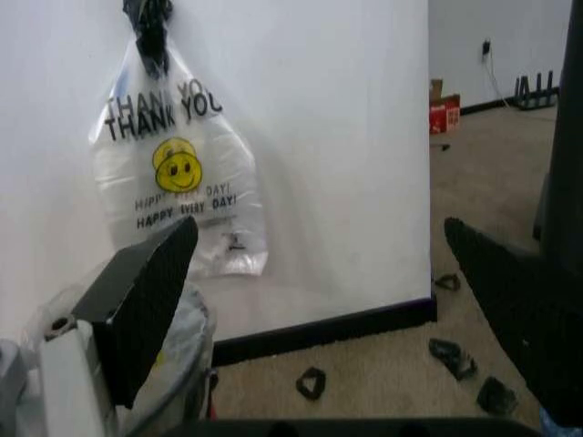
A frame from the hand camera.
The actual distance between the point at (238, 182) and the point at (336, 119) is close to 22 centimetres.
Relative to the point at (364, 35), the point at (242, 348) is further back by 15 centimetres.
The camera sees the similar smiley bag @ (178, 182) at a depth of 58 centimetres.
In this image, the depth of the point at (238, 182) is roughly 55 centimetres.
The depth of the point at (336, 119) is 59 centimetres.
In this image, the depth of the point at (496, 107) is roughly 257 centimetres.
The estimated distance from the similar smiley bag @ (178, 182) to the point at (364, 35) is 42 centimetres.
